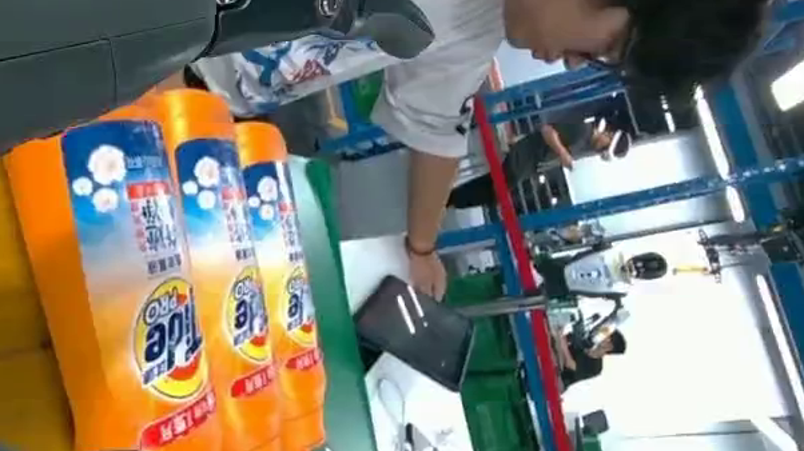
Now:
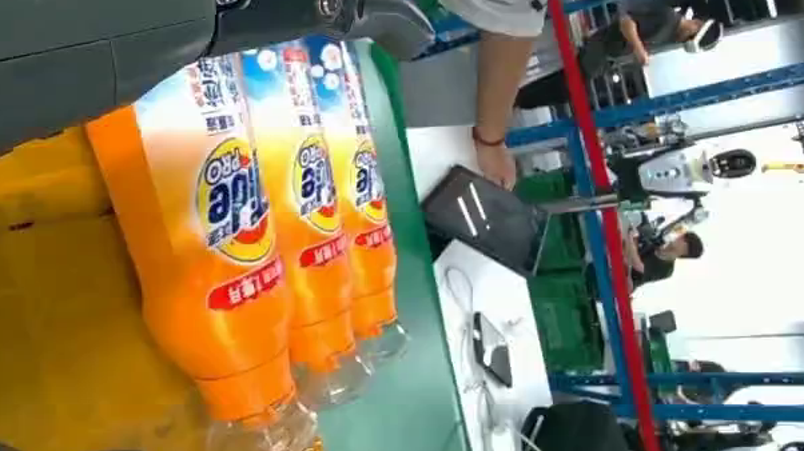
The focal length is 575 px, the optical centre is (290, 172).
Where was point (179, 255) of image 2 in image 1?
[114, 394]
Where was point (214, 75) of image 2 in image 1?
[156, 220]
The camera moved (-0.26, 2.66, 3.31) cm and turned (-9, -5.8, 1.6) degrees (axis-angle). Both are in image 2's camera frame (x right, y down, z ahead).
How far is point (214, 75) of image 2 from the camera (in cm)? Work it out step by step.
Match in image 1: (156, 220)
Lens distortion: small
Corrected for the turn = (156, 220) rotated by (9, 5.8, -1.6) degrees = (216, 132)
Shift in y = 132 - 75 = 57 px
Pixels from centre = 132 - 172 = -40 px
Depth = (focal length × move down - pixels from centre × move ahead) / shift = (575 × 2.66 - (-40) × 3.31) / 57 = (1529.5 - (-132.4)) / 57 = 1661.9 / 57 = 29.2 cm
